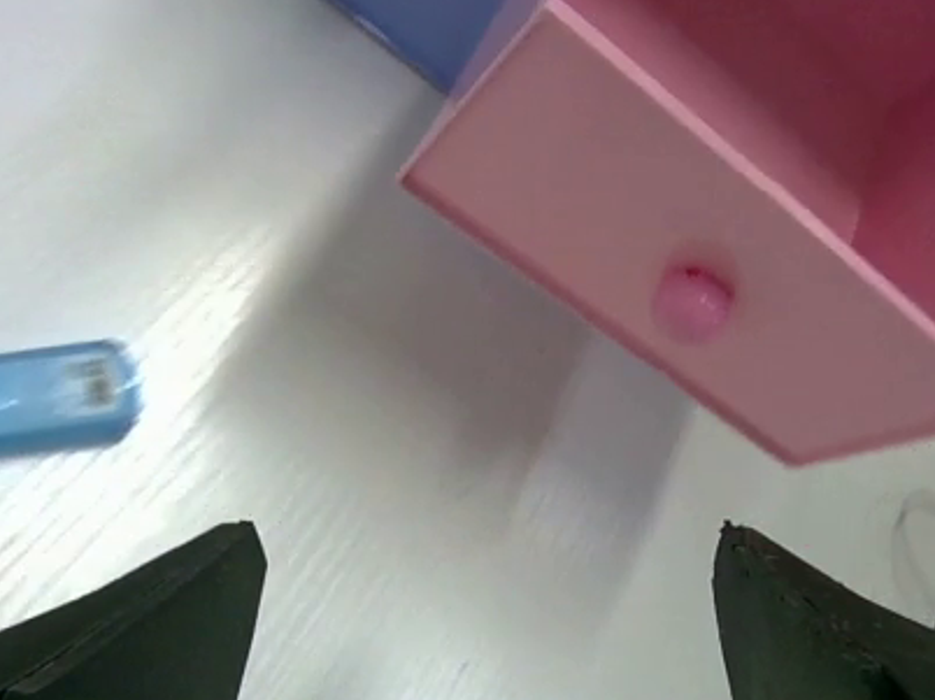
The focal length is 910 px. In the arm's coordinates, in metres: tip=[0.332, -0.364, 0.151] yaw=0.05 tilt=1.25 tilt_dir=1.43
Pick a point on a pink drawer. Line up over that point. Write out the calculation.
Pink drawer: pixel (740, 124)
Spot straight below the gripper: (256, 635)
Gap right in the image ≈ 0.116 m
Gap up in the image ≈ 0.155 m
Image right, in the arm's axes = (cos(yaw), sin(yaw)) = (cos(0.05), sin(0.05)) = (0.999, 0.050)
Image up, in the arm's axes = (-sin(yaw), cos(yaw)) = (-0.050, 0.999)
Move = gap right × image right + gap up × image up = 0.116 × (0.999, 0.050) + 0.155 × (-0.050, 0.999) = (0.108, 0.161) m
New position = tip + move = (0.332, -0.364) + (0.108, 0.161) = (0.440, -0.203) m
Distance to move = √(0.108² + 0.161²) = 0.194 m
Lined up before moving (within 0.02 m)? 0.194 ≥ 0.02, so no
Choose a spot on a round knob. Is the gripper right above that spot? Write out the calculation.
Round knob: pixel (694, 303)
Spot straight below the gripper: (256, 635)
Gap right in the image ≈ 0.068 m
Gap up in the image ≈ 0.069 m
Image right, in the arm's axes = (cos(yaw), sin(yaw)) = (cos(0.05), sin(0.05)) = (0.999, 0.050)
Image up, in the arm's axes = (-sin(yaw), cos(yaw)) = (-0.050, 0.999)
Move = gap right × image right + gap up × image up = 0.068 × (0.999, 0.050) + 0.069 × (-0.050, 0.999) = (0.064, 0.072) m
New position = tip + move = (0.332, -0.364) + (0.064, 0.072) = (0.396, -0.292) m
Distance to move = √(0.064² + 0.072²) = 0.096 m
Lined up (within 0.02 m)? 0.096 ≥ 0.02, so no
